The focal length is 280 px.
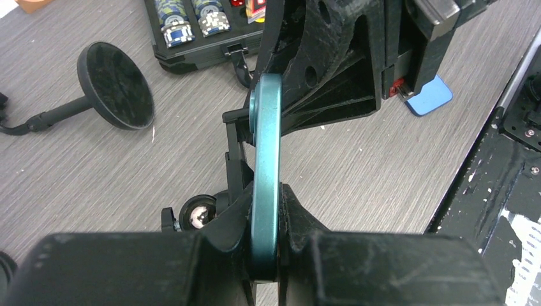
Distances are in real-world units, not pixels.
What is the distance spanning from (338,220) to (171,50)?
320 millimetres

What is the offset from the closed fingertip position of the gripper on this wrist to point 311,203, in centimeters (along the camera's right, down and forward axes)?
(5.8, 4.8, 21.9)

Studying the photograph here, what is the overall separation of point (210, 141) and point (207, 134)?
0.01 metres

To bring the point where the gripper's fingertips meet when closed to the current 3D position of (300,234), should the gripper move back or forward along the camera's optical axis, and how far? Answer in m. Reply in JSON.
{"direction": "back", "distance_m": 0.071}

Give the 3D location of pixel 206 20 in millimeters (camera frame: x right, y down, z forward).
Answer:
(-87, -182, 374)

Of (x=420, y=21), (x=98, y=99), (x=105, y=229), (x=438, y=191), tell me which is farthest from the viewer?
(x=438, y=191)

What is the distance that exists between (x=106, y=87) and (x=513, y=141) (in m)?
0.56

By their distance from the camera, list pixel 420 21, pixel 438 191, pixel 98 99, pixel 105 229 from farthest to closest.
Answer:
pixel 438 191
pixel 105 229
pixel 98 99
pixel 420 21

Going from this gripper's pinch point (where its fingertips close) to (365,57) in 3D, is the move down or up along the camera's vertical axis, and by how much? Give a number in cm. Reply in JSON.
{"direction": "up", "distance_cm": 5.5}

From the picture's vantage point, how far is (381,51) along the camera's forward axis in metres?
0.10

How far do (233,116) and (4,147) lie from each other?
1.328 ft

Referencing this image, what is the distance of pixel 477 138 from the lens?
0.42m

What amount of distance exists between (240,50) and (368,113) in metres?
0.27

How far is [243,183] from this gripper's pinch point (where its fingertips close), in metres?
0.01

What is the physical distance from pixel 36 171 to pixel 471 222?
0.59 m

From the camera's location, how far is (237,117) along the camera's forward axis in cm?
16.2

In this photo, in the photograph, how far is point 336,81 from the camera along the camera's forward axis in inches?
5.47

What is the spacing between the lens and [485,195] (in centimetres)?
37.8

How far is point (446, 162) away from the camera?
0.39 m

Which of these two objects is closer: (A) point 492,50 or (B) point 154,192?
(B) point 154,192

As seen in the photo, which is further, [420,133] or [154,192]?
[420,133]

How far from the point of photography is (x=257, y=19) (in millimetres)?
404

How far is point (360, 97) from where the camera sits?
0.468 feet

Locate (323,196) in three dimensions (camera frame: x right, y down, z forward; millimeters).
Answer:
(71, 57, 371)

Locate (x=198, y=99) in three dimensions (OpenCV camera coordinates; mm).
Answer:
(-107, -80, 408)

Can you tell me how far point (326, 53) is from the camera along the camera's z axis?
0.10 m

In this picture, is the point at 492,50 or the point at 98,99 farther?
the point at 492,50
